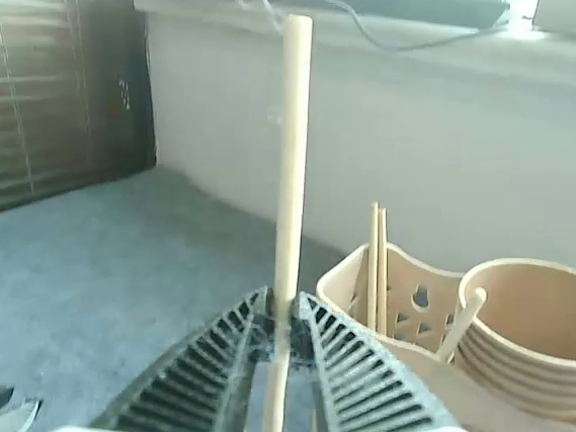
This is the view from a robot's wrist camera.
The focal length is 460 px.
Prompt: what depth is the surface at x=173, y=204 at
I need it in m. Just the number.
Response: 0.688

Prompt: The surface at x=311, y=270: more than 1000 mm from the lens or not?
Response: nope

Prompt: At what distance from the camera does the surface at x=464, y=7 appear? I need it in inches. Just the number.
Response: 14.8

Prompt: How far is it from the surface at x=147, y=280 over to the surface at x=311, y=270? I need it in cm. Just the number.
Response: 18.7

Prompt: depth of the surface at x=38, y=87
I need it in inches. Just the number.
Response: 24.4

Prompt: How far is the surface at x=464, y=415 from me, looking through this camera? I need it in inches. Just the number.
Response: 7.9

